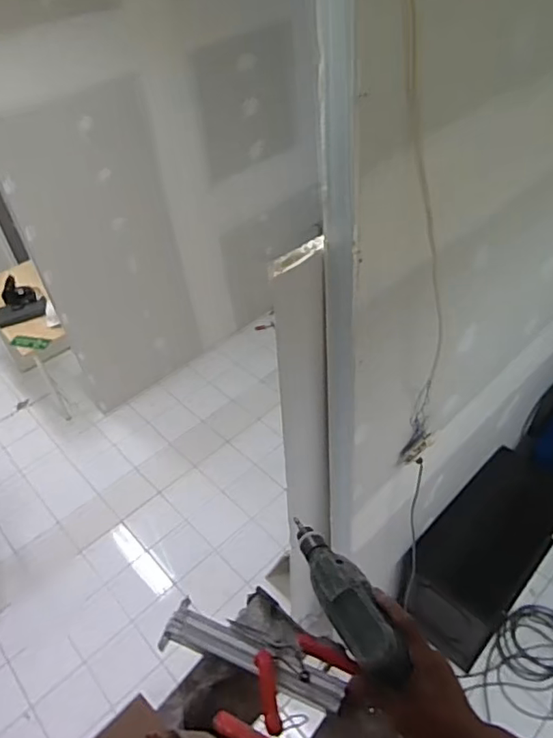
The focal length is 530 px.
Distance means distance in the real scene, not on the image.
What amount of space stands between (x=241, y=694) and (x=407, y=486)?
4.884 ft

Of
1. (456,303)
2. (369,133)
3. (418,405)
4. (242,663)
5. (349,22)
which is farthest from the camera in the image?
(456,303)

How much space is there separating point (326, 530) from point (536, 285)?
4.447 feet

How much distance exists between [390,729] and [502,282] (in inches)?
73.84

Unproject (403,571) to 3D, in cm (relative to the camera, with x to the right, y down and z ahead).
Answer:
(58.8, 93.4, 246.8)

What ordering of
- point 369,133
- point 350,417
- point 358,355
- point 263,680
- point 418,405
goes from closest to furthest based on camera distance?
point 263,680
point 369,133
point 358,355
point 350,417
point 418,405

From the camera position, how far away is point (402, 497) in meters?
2.013

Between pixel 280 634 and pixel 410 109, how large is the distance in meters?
0.973

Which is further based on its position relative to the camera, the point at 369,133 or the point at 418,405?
the point at 418,405

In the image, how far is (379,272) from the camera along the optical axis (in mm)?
1223

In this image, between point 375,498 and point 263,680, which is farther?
point 375,498

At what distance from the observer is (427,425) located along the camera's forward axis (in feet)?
6.305

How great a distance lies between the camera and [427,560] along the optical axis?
2.646 meters

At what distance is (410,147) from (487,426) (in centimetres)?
182.2

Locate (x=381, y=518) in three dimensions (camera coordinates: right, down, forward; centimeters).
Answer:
(40.2, 57.2, 203.9)

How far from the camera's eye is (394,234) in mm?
1181

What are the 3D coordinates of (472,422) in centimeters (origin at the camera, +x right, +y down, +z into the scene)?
(87.2, 23.9, 238.4)

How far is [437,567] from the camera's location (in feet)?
8.709

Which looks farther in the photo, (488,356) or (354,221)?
(488,356)

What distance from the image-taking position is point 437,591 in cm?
258.7

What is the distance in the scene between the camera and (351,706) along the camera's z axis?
0.580 metres

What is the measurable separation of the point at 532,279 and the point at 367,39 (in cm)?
162.7

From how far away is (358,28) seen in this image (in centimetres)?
88.6
